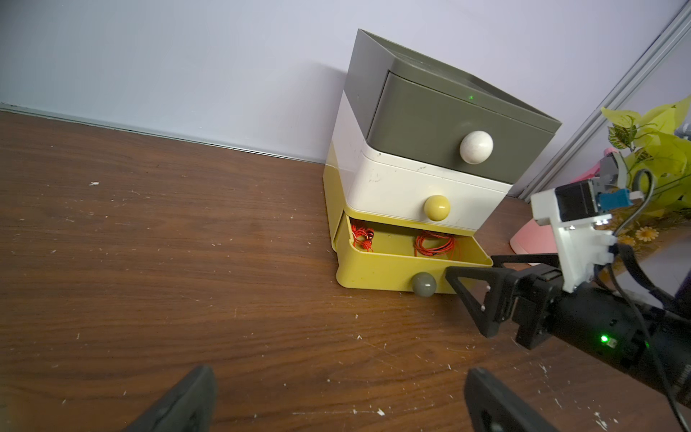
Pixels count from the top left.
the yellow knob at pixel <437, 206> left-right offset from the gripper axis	Right: 10.6 cm.
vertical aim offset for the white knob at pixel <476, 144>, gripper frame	Up: 5.5 cm.
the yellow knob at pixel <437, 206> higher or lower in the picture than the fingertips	Higher.
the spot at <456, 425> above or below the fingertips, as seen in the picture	Below.
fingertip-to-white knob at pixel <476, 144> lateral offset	Right: 12.5 cm.
